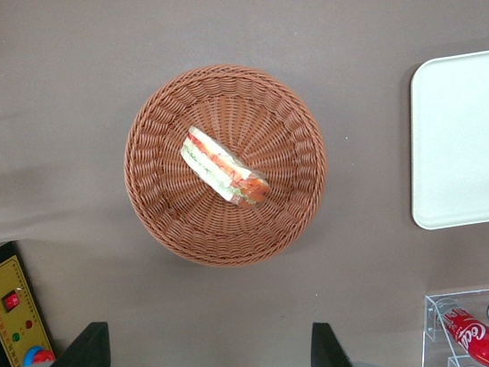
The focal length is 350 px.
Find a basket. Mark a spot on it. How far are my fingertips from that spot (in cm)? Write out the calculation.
Where the fingertips would meet: at (213, 328), depth ≈ 16.3 cm
Basket: at (235, 102), depth ≈ 51.6 cm
Ahead = object depth - fingertip depth = 51.6 - 16.3 = 35.3 cm
Right of the fingertips ≈ 0.6 cm
Down from the fingertips ≈ -22.5 cm
Total distance = sqrt(ahead^2 + right^2 + down^2) = sqrt(35.3^2 + 0.6^2 + (-22.5)^2) = 41.9 cm
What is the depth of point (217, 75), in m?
0.466
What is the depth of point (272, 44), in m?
0.504
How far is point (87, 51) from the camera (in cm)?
50.5
